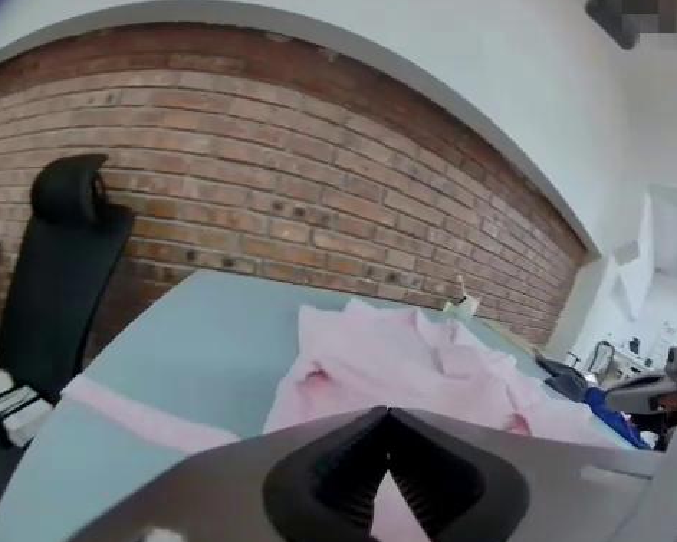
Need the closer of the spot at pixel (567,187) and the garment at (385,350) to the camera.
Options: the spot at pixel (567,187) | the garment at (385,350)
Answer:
the garment at (385,350)
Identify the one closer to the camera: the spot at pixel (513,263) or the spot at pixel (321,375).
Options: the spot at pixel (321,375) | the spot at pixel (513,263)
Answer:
the spot at pixel (321,375)
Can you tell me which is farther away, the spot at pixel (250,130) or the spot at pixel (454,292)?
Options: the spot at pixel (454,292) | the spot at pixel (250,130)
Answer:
the spot at pixel (454,292)
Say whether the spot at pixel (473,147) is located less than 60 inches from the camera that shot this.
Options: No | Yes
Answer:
Yes
